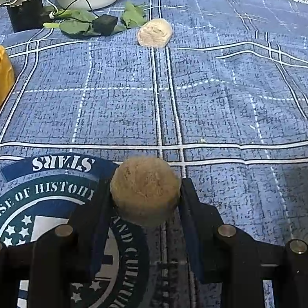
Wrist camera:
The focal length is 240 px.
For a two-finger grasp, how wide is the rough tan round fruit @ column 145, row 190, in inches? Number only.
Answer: 1.2
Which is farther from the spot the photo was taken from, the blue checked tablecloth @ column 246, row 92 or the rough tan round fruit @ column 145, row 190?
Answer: blue checked tablecloth
